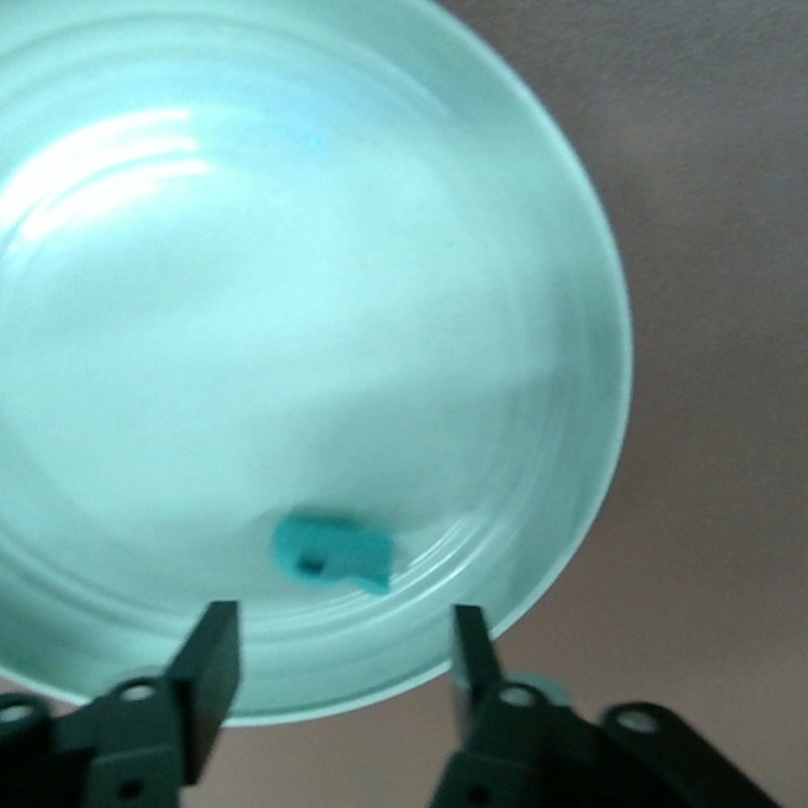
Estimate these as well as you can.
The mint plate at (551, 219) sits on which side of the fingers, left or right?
right
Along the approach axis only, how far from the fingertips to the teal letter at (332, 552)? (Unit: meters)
0.02 m
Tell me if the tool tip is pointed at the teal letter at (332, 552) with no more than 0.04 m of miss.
yes
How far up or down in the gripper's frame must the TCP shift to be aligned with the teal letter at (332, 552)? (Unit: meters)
up 0.02 m
